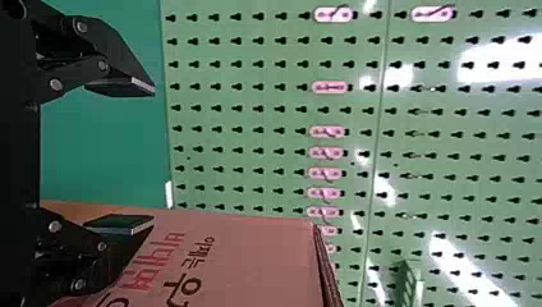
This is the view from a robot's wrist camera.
[INFO] distance from camera to pixel (454, 111): 555 mm.
[INFO] distance from camera to pixel (528, 170): 561 mm.
[INFO] distance from camera to pixel (216, 173): 632 mm.
[INFO] distance from camera to pixel (500, 99): 533 mm.
[INFO] distance from camera to pixel (193, 79): 583 mm.
[INFO] distance from camera to pixel (331, 88): 561 mm.
[INFO] pixel (216, 173) ↔ pixel (500, 99) distance: 599 mm.
